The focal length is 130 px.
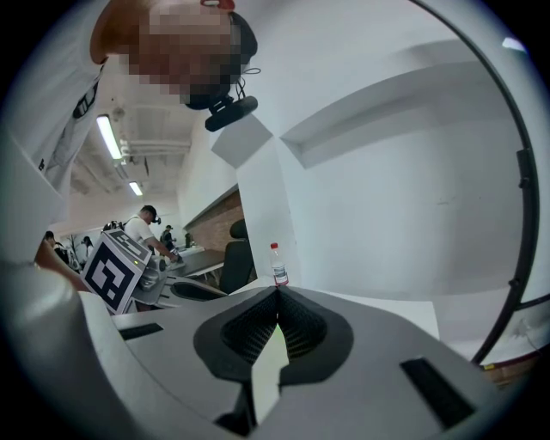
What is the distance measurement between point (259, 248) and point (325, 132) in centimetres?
72.3

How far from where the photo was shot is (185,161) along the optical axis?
253.8cm

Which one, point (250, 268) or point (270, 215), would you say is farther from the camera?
point (250, 268)

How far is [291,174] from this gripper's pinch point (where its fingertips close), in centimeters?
55.0

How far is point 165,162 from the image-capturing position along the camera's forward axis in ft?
8.78

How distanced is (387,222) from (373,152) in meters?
0.29

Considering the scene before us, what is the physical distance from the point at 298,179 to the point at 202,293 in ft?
1.92

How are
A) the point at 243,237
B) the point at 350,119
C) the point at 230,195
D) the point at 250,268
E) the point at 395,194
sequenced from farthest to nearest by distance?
the point at 230,195
the point at 243,237
the point at 250,268
the point at 350,119
the point at 395,194

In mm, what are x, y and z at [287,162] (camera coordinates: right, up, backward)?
(49, 262, -577)

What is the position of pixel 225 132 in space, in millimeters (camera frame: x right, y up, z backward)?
(-271, 456, -588)

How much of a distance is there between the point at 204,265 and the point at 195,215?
1289 millimetres

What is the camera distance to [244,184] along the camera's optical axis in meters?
0.78

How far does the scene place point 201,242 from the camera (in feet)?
8.39

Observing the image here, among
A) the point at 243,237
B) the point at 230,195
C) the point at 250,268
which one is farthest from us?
the point at 230,195

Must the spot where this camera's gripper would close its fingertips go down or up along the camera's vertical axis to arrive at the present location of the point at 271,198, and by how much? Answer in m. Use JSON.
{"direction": "up", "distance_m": 0.148}

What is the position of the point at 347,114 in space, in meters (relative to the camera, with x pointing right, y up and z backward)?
(0.311, 0.459, -0.439)

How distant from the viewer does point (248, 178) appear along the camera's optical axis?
2.404 feet

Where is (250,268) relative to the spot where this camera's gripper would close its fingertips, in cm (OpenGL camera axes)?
(-17.8, -29.6, -76.2)

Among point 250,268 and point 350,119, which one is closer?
point 350,119

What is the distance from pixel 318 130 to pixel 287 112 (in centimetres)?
17.3

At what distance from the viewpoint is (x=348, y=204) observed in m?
0.55

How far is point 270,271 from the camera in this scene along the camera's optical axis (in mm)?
699

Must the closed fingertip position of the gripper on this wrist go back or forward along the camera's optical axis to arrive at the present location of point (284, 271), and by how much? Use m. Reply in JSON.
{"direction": "forward", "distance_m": 0.417}

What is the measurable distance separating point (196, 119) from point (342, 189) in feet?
8.91

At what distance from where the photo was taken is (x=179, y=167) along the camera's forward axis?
3.14 m

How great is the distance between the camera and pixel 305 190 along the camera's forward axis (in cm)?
64.2
